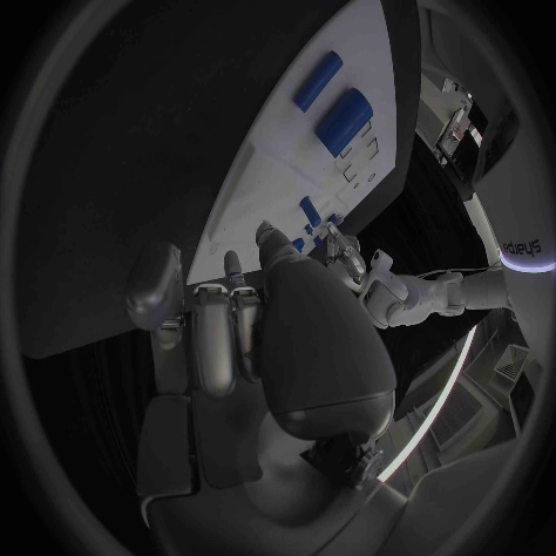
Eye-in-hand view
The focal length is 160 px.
the point at column 289, row 175 camera range (inches): 6.5
depth at the point at column 189, row 226 (inches): 6.6
the point at column 392, row 137 depth estimate (inches): 8.0
the point at column 393, row 147 camera range (inches): 9.2
